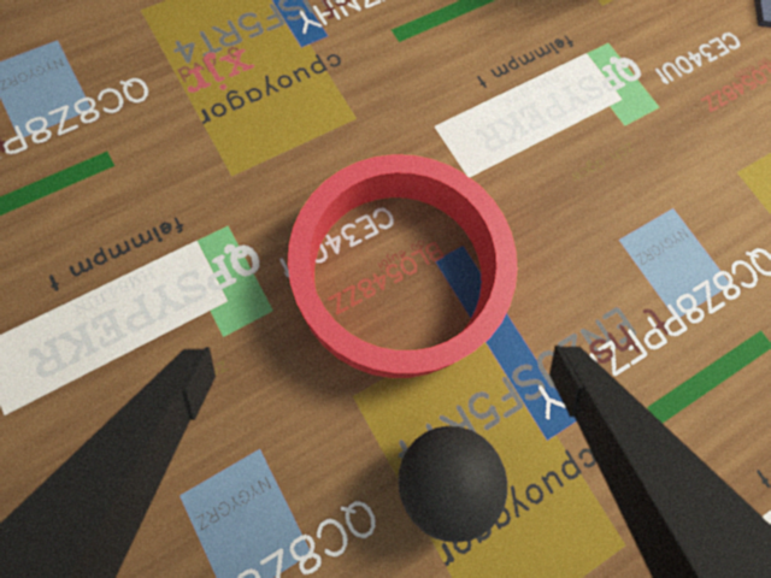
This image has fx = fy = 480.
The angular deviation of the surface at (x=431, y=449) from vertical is 39 degrees.
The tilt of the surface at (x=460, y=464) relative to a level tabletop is 23 degrees.
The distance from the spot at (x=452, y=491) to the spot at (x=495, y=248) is 10 cm.
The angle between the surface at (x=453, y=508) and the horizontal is 21 degrees.
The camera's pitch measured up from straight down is 16 degrees.
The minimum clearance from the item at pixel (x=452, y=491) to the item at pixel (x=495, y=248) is 2 cm.
